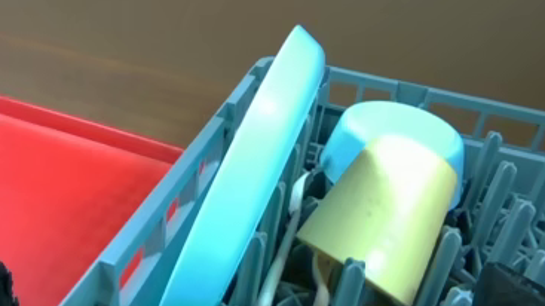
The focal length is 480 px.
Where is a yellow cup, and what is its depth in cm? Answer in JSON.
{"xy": [373, 225], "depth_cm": 26.0}
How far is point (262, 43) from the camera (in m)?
0.63
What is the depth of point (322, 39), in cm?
60.3
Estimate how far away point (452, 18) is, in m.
0.55
